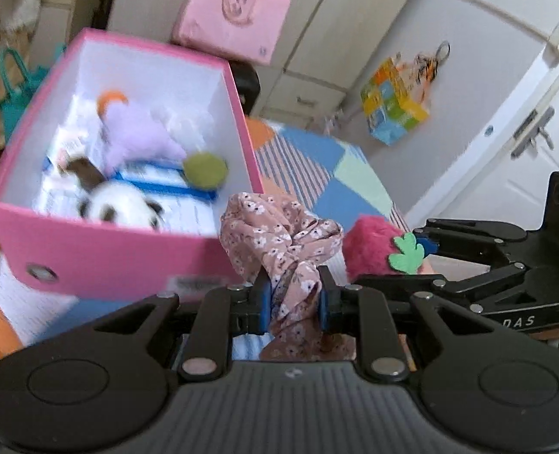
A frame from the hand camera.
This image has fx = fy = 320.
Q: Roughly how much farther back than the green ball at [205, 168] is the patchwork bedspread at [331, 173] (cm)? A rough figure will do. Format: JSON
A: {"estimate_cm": 21}
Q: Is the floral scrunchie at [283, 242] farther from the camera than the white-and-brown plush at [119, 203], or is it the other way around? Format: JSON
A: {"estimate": "white-and-brown plush"}
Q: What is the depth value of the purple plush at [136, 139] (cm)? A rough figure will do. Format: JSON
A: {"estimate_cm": 31}
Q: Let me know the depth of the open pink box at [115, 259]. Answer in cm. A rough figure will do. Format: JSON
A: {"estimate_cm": 20}
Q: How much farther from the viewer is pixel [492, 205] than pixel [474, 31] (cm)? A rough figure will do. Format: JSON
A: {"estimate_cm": 27}
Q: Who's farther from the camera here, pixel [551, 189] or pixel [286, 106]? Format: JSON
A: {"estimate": "pixel [286, 106]"}
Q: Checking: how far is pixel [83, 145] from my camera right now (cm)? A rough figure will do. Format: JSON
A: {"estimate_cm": 31}
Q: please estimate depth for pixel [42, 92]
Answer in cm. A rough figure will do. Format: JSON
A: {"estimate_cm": 20}
